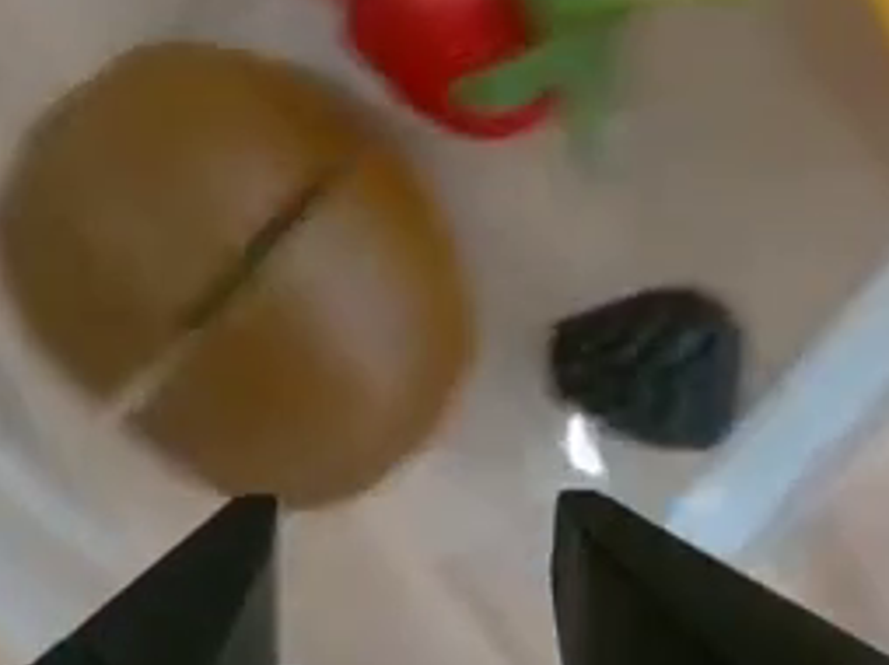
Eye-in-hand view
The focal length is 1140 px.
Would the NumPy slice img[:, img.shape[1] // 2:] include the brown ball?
no
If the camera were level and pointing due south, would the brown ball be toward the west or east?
east
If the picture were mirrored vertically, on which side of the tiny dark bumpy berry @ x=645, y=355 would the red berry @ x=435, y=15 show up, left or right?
left
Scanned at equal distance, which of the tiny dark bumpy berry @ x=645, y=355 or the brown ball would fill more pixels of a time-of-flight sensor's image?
the brown ball
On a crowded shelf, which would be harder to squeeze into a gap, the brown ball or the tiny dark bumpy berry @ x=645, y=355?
the brown ball
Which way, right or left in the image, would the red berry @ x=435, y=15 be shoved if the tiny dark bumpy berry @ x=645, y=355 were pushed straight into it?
left
